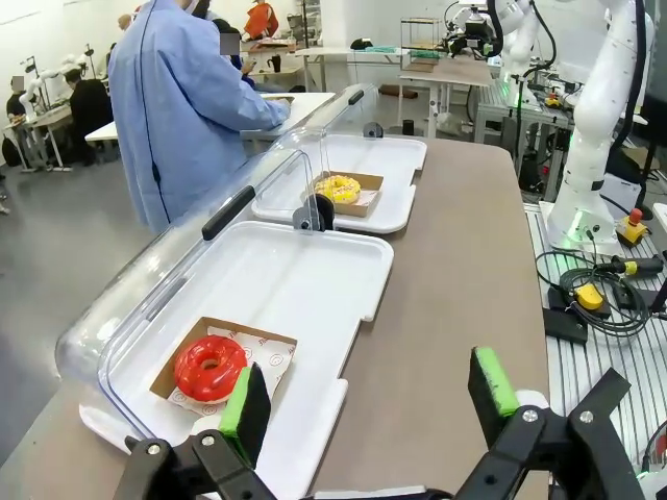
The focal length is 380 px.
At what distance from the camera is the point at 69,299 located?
1.83 m

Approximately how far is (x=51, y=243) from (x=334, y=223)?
2742 millimetres

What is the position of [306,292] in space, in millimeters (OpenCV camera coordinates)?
(-38, 54, 551)

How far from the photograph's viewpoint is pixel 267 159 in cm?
51.0

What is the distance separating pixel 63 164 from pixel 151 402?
462.0cm

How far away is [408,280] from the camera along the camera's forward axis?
0.57m

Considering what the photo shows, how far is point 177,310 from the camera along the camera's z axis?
1.709 ft

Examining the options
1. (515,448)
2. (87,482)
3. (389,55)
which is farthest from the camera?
(389,55)

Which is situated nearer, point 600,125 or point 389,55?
point 600,125

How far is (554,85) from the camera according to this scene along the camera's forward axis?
2277 mm

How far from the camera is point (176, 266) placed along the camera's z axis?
0.33 m

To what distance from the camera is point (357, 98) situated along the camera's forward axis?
2.404ft

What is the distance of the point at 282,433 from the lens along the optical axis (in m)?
0.37

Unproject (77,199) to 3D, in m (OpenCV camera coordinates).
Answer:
(-2.345, -0.513, 2.895)

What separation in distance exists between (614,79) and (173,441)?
101.2cm

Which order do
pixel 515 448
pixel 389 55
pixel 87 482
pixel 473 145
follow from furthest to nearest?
pixel 389 55
pixel 473 145
pixel 87 482
pixel 515 448

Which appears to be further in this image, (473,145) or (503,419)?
(473,145)

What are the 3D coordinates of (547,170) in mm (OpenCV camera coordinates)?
(1570, -622, 2410)

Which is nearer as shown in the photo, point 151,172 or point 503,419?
point 503,419

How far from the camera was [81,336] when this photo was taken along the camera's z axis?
283 millimetres

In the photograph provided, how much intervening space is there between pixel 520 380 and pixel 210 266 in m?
0.50

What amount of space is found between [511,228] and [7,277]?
9.986 ft

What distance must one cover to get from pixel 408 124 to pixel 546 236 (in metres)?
1.90
